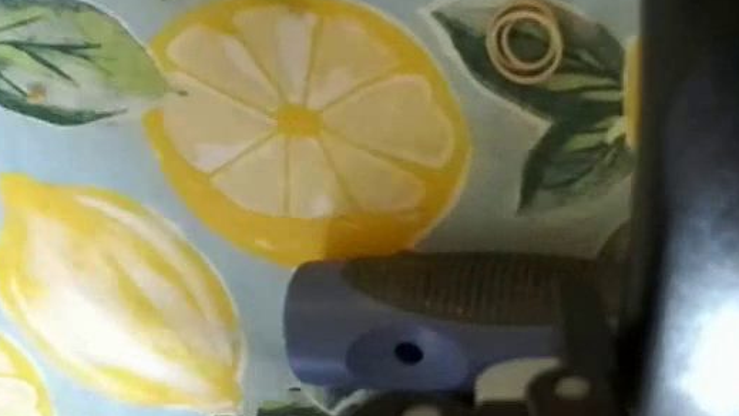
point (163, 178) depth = 26.1cm
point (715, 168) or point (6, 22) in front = point (715, 168)
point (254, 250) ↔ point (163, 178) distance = 2.8cm
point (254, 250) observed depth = 26.7cm
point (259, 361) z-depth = 28.5cm
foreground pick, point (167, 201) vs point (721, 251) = point (721, 251)
